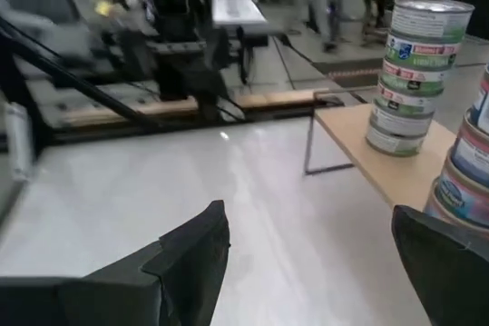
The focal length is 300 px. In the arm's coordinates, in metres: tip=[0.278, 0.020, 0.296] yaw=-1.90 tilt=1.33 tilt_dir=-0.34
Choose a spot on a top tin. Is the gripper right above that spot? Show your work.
Top tin: at (426, 19)
Spot straight below the gripper: below the picture
Error right in the picture ≈ 0.137 m
Error up in the picture ≈ 0.269 m
Picture right, in the arm's axes = (cos(yaw), sin(yaw)) = (cos(-1.90), sin(-1.90)) = (-0.323, -0.946)
Picture up, in the arm's axes = (-sin(yaw), cos(yaw)) = (0.946, -0.323)
Move = error right × picture right + error up × picture up = 0.137 × (-0.323, -0.946) + 0.269 × (0.946, -0.323) = (0.210, -0.216) m
Goal = tip + move = (0.278, 0.020) + (0.210, -0.216) = (0.488, -0.196) m
Length of the move = √(0.210² + (-0.216)²) = 0.301 m
Lined up (within 0.02 m)? 0.301 ≥ 0.02, so no
